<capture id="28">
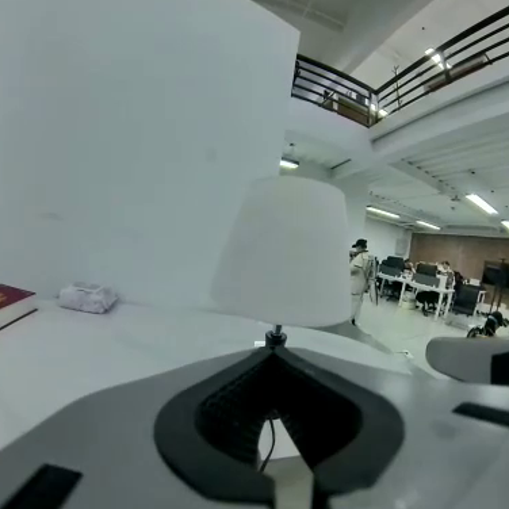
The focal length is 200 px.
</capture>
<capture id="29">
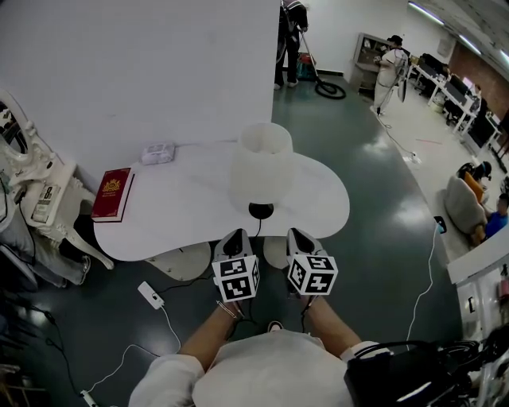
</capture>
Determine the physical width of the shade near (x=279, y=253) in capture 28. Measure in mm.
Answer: roughly 169mm
